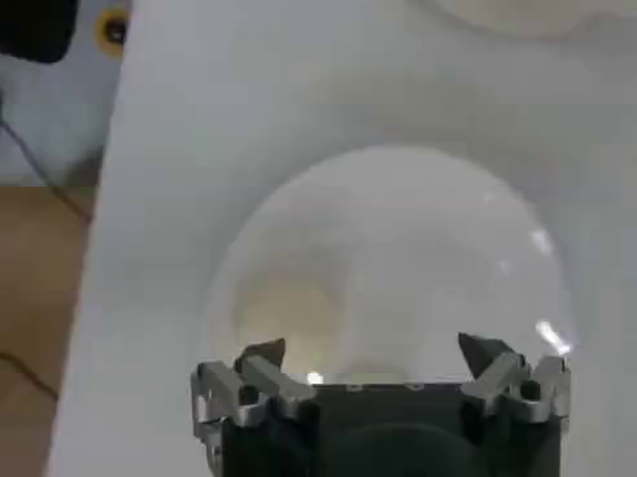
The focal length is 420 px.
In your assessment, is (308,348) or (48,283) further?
(48,283)

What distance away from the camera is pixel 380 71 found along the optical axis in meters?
0.349

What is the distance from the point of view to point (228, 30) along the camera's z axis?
13.04 inches

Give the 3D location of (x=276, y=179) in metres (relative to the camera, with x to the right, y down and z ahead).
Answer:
(-0.032, -0.046, 0.336)

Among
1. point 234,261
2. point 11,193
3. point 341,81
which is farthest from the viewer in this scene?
point 11,193

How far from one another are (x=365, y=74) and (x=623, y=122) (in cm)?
26.1

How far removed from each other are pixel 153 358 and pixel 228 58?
233 millimetres

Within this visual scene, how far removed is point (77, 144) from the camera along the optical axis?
2.643ft

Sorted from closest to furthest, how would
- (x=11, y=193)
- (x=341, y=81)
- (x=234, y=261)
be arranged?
(x=234, y=261)
(x=341, y=81)
(x=11, y=193)

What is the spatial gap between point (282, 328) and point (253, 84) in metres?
0.189

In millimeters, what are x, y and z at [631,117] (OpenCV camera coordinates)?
(305, -119, 386)

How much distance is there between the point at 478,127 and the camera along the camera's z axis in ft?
1.187

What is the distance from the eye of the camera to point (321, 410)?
0.125 metres

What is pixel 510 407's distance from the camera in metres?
0.123

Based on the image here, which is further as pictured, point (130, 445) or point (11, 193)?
point (11, 193)

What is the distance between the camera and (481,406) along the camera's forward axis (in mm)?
123

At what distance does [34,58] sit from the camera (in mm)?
764

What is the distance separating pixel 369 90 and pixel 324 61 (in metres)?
0.042

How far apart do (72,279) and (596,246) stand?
1.045 m

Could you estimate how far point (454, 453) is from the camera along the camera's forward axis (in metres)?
0.103

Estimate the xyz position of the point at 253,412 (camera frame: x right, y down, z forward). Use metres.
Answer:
(-0.018, 0.050, 0.121)

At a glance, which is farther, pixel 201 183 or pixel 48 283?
pixel 48 283

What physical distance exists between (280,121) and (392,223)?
0.120m
